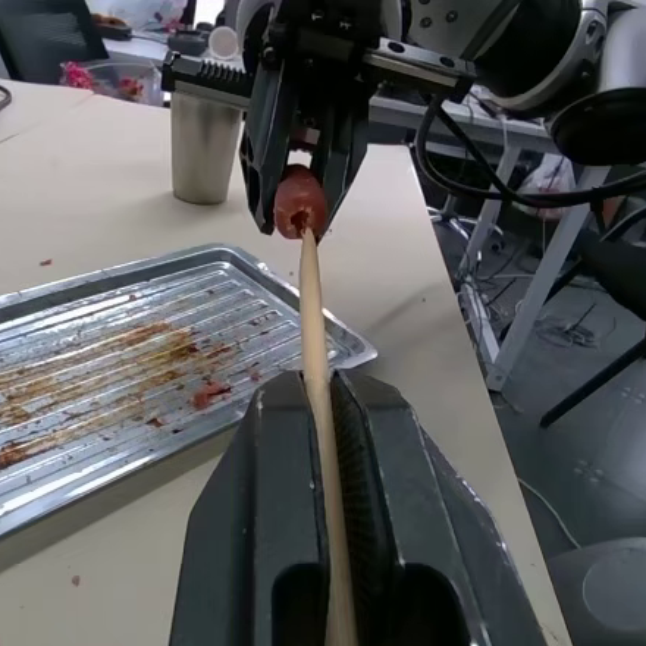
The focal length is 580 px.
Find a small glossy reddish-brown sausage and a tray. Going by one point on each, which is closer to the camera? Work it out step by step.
Small glossy reddish-brown sausage: pixel (298, 198), depth ~ 18.4 cm
Tray: pixel (5, 407), depth ~ 25.1 cm
Depths: 18.4 < 25.1
Closer: small glossy reddish-brown sausage
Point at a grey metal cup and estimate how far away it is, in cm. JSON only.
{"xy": [204, 125], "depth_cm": 44.3}
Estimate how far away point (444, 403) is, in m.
0.315
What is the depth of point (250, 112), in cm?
21.4
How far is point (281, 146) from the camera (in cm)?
20.3
